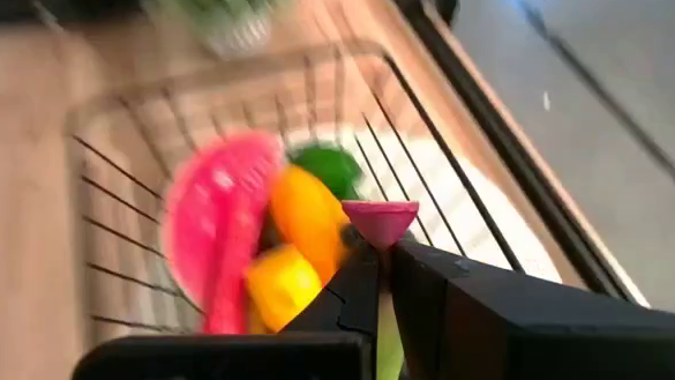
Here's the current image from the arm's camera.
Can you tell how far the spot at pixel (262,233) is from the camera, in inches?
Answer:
Approximately 11.0 in.
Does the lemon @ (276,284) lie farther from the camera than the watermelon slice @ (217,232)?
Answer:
nope
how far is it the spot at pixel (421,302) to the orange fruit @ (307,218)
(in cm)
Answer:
Approximately 20.1 cm.
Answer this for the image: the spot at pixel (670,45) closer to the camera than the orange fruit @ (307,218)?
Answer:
nope
